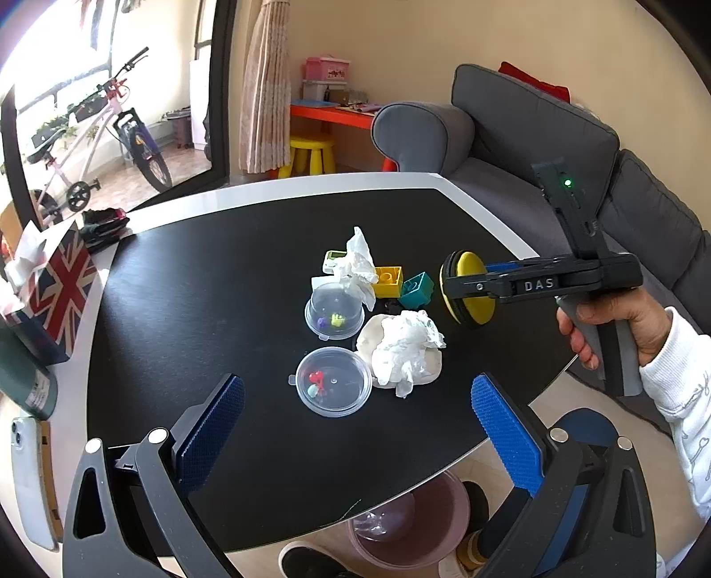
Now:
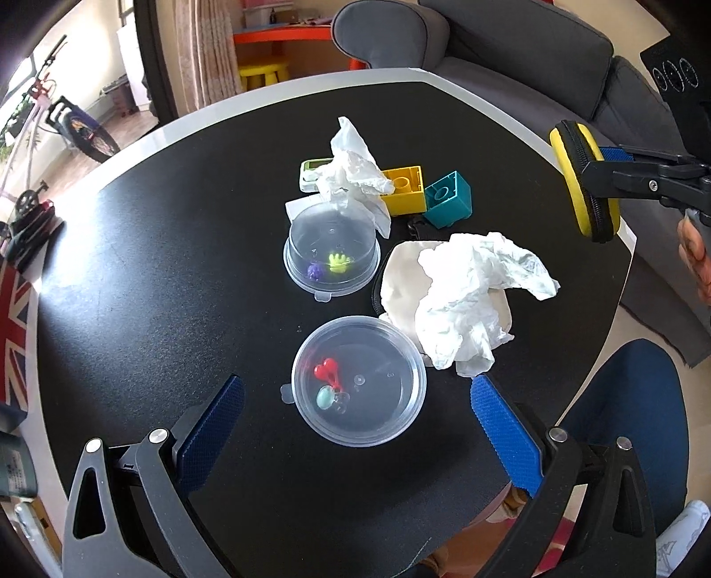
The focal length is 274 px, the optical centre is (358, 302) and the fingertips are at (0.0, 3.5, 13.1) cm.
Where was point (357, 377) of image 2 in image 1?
[333, 384]
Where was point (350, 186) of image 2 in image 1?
[353, 275]
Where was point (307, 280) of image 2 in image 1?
[316, 326]
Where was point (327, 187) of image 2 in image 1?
[339, 273]
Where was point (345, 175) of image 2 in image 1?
[350, 268]
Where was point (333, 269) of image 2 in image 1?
[333, 323]
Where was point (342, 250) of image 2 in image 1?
[341, 312]
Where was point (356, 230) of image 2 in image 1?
[351, 302]
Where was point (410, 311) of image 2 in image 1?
[371, 352]
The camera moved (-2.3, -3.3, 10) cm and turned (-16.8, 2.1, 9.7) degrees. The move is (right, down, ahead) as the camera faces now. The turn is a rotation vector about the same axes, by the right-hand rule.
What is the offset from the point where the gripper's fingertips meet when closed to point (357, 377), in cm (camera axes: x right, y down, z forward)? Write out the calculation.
Match in image 1: (333, 384)
Lens distortion: small
With the camera's turn undone = (333, 384) rotated by (16.8, -2.1, -9.7) degrees = (331, 306)
Parallax in y = 306 - 377 = -71 px
Pixels from centre = 306 - 302 = 4 px
Depth = (focal length × move down - pixels from centre × move ahead) / parallax = (274 × (-3.3) - 4 × 10) / (-71) = (-904.2 - 40) / (-71) = -944.2 / (-71) = 13.3 cm
Right of the camera = (x - centre x) × depth / focal length = (357 - 358) × 13.3 / 274 = 0.0 cm
Down from the camera = (y - centre y) × depth / focal length = (377 - 302) × 13.3 / 274 = 3.6 cm
Offset = (right, down, depth) - fingertips = (0.0, 3.6, 13.3) - (0.0, 3.5, 13.1) = (0.0, 0.1, 0.2) cm
If I closed now, would that point be between the fingertips? yes
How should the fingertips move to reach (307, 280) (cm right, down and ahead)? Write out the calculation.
Match in image 1: (316, 326)
Lens distortion: small
With the camera's turn undone = (316, 326) rotated by (16.8, -2.1, -9.7) degrees = (303, 253)
Parallax in y = 253 - 280 = -27 px
Pixels from centre = 253 - 302 = -49 px
Depth = (focal length × move down - pixels from centre × move ahead) / parallax = (274 × (-3.3) - (-49) × 10) / (-27) = (-904.2 - (-490)) / (-27) = -414.2 / (-27) = 15.3 cm
Right of the camera = (x - centre x) × depth / focal length = (307 - 358) × 15.3 / 274 = -2.8 cm
Down from the camera = (y - centre y) × depth / focal length = (280 - 302) × 15.3 / 274 = -1.2 cm
Offset = (right, down, depth) - fingertips = (-2.8, -1.2, 15.3) - (0.0, 3.5, 13.1) = (-2.8, -4.7, 2.2) cm
If I closed now, would that point be between the fingertips? no
